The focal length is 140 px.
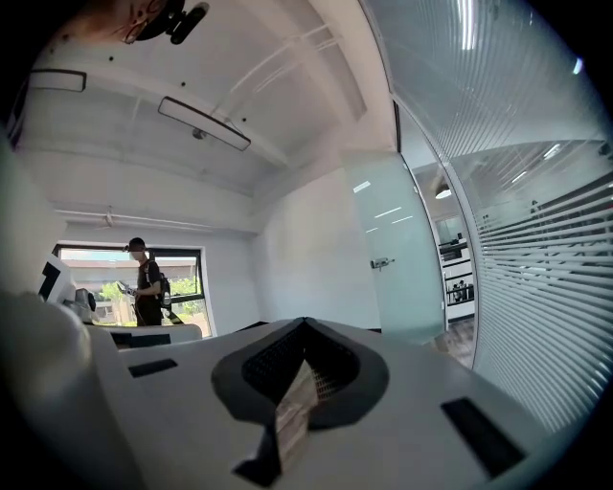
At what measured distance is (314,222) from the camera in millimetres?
2250

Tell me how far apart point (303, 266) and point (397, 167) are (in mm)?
1971

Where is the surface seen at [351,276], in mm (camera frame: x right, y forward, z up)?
(625, 1929, -410)

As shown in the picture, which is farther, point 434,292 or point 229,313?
point 229,313

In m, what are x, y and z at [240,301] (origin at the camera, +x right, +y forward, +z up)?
(-1.308, 2.616, -1.099)

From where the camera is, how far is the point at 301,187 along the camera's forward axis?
2.399m

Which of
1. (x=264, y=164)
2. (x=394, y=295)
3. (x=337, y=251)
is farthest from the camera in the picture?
(x=264, y=164)

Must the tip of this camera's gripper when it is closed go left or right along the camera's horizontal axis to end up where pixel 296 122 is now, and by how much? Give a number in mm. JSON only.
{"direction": "left", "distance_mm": 166}

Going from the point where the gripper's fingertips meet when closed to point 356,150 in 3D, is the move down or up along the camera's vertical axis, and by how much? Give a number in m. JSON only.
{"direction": "up", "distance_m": 1.186}

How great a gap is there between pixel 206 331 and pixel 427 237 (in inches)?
147.36

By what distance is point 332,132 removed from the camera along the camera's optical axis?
217.0 cm

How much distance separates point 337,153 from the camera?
2115mm

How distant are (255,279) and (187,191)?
86.47 inches

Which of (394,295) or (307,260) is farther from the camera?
(307,260)

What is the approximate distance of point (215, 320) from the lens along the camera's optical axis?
6.953 ft

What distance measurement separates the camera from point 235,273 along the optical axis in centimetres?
267.6

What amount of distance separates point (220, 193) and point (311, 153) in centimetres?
198.6

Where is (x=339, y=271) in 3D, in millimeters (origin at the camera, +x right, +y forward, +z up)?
(469, 2026, -356)

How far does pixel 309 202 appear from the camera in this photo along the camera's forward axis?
2.301m

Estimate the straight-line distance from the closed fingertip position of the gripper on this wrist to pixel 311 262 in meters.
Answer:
2.166

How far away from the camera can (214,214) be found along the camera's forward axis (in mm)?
2450

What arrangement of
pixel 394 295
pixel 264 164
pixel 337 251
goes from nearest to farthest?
pixel 394 295, pixel 337 251, pixel 264 164

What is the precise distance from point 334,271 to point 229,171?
276.2 cm

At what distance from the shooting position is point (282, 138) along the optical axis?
2212 millimetres

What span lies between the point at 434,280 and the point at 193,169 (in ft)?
13.296

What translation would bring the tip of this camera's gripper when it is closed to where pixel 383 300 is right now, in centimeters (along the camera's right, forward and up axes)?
(71.8, 109.4, -45.2)

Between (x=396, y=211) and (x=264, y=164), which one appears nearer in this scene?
(x=396, y=211)
